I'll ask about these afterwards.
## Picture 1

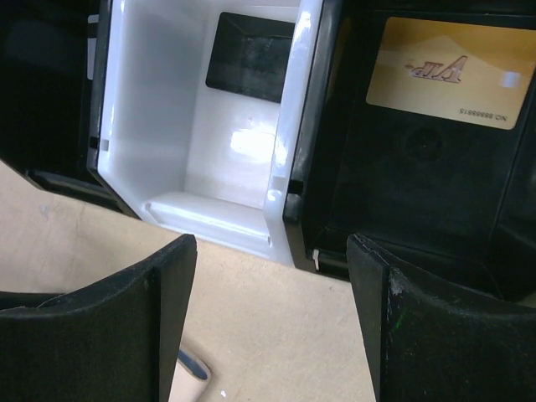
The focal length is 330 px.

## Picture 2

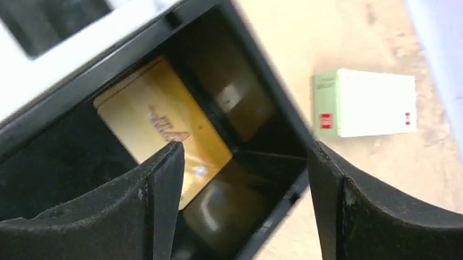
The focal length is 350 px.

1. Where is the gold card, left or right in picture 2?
Left.
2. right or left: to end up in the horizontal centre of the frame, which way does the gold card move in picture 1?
Left.
